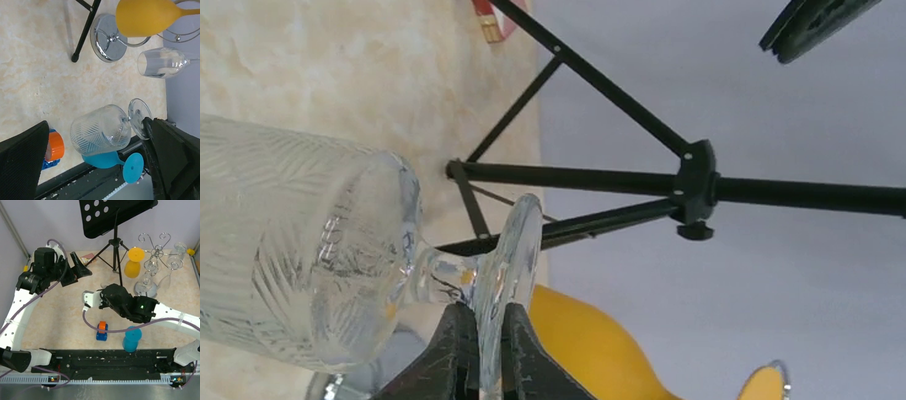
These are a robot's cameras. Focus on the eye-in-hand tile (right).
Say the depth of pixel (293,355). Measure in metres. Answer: 0.129
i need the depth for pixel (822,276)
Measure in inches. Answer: 23.8
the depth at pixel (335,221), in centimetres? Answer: 12.5
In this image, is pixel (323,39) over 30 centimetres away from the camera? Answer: Yep.
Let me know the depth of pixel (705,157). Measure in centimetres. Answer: 41.0
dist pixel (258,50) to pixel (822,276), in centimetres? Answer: 59.0
